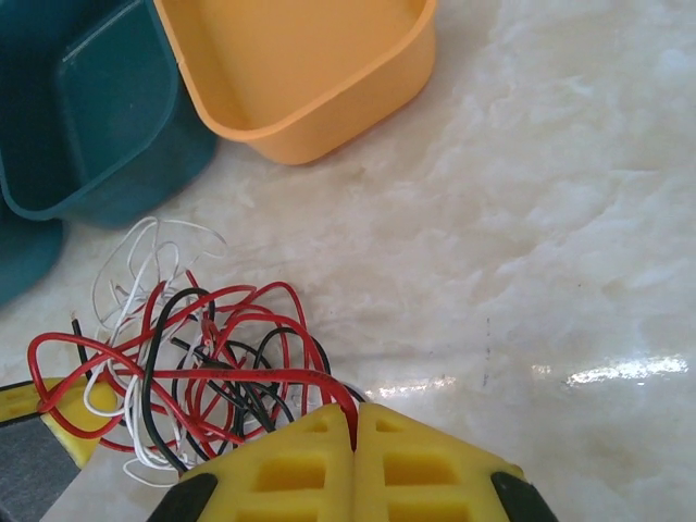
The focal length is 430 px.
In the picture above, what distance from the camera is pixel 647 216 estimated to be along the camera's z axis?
230 mm

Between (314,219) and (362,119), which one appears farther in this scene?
(314,219)

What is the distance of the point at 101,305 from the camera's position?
343mm

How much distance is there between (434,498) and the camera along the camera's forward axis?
0.058 metres

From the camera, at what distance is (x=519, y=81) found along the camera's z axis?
0.270m

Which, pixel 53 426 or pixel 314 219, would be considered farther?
pixel 314 219

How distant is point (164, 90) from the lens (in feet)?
1.211

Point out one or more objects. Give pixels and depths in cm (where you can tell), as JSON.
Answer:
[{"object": "cables", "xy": [208, 348]}, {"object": "teal bin", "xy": [110, 163]}, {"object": "orange bin", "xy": [317, 109], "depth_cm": 23.9}, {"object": "red strand", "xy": [295, 375]}]

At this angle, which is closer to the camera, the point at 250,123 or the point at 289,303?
the point at 289,303

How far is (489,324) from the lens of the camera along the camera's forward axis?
0.244 meters

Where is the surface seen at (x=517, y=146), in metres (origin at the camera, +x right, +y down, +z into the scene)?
(0.104, -0.073, 0.261)

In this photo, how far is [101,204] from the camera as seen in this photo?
0.302 metres

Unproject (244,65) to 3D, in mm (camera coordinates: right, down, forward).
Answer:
(-84, -161, 343)

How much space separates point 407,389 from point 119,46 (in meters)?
0.407

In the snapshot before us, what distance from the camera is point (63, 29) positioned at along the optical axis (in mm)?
404

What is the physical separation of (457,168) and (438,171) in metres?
0.012

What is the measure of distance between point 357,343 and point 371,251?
0.059 m

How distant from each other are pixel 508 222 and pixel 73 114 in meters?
0.402
